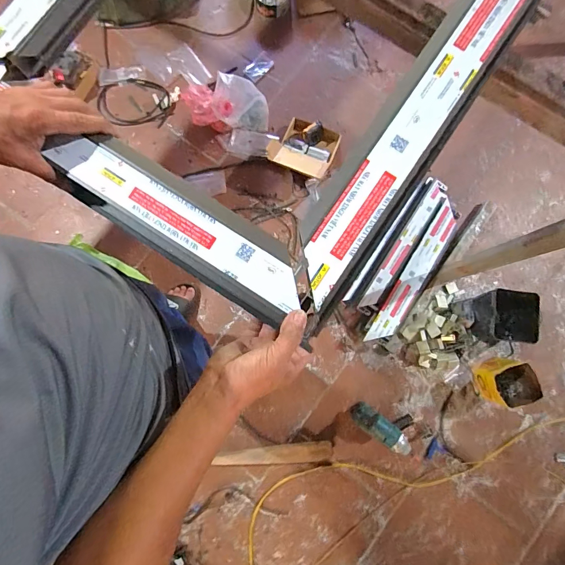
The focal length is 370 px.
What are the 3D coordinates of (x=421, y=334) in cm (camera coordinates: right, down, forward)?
(46.3, 17.3, 122.4)

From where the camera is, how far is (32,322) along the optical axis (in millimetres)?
259

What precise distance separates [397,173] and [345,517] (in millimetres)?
1184

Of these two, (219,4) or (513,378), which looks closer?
(513,378)

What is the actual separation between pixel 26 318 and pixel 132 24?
1640mm

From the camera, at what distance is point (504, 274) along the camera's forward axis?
129.4 centimetres

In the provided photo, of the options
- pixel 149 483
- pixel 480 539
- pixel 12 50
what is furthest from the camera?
pixel 480 539

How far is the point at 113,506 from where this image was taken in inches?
13.26

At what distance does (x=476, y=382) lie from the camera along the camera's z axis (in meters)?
1.196

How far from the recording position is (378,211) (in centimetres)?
42.7

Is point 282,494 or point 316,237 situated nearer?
point 316,237

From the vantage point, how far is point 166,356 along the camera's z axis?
48.6 centimetres

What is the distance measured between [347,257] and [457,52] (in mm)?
294

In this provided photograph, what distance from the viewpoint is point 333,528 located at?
1.198 meters

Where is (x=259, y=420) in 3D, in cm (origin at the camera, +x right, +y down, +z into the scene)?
(-7.9, 46.7, 125.0)

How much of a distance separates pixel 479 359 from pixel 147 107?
151.1 centimetres

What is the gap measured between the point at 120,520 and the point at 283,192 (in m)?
1.174

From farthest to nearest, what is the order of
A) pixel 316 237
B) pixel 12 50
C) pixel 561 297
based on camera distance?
pixel 561 297, pixel 12 50, pixel 316 237

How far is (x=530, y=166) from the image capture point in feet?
4.482

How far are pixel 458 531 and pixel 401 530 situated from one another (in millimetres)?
175

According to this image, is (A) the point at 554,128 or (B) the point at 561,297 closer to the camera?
(A) the point at 554,128

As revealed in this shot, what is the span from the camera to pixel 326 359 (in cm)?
126.3

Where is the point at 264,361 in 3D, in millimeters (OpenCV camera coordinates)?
(-18, 83, 387)
